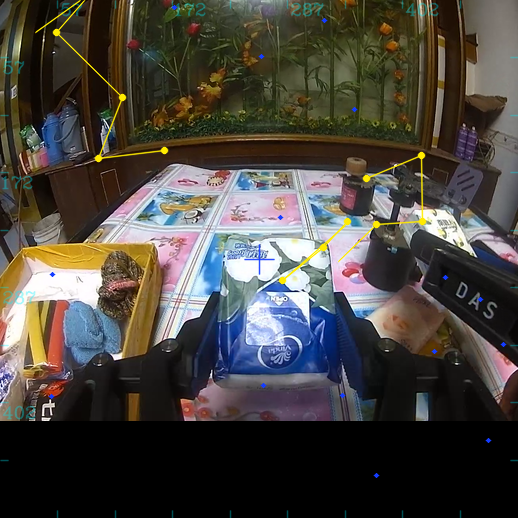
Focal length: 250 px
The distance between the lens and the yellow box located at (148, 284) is 0.209 m.
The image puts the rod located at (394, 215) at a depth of 0.224 m.
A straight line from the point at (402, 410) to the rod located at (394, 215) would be 0.217 m long.
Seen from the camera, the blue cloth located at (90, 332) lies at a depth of 0.145 m.
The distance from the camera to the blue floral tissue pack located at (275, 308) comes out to 0.098 m.
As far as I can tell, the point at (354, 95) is 1.211 m from the camera.
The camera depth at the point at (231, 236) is 0.348 m.
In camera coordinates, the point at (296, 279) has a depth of 0.108 m.
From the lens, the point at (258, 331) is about 0.092 m away.
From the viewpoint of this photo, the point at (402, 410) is 0.039 m away.
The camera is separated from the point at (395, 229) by 0.238 m.
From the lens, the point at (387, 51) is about 1.054 m away.
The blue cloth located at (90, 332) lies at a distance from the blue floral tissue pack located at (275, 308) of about 0.162 m.
